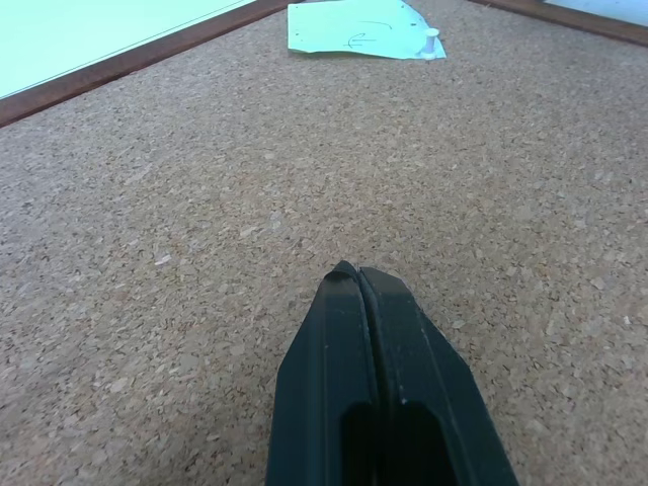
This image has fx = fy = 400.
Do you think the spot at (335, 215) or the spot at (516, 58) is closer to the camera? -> The nearer to the camera, of the spot at (335, 215) and the spot at (516, 58), is the spot at (335, 215).
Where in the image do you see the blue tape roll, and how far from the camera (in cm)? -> This photo doesn't show any blue tape roll.
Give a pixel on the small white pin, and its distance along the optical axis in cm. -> (431, 37), 19 centimeters
